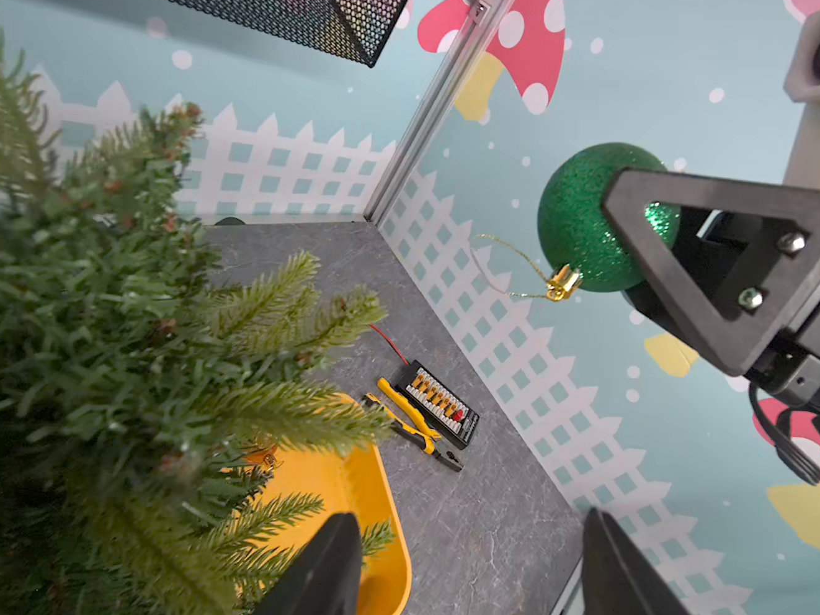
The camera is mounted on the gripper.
Tell me the horizontal and vertical moves to align the end effector with the glittery green ball at (x=578, y=237).
[a] right 45 millimeters and down 49 millimeters [b] left 45 millimeters and up 49 millimeters [c] right 45 millimeters and up 49 millimeters [d] left 45 millimeters and down 49 millimeters
Answer: c
After going 50 millimeters forward, am I still short of the glittery green ball at (x=578, y=237)?
[a] Yes [b] No
Answer: a
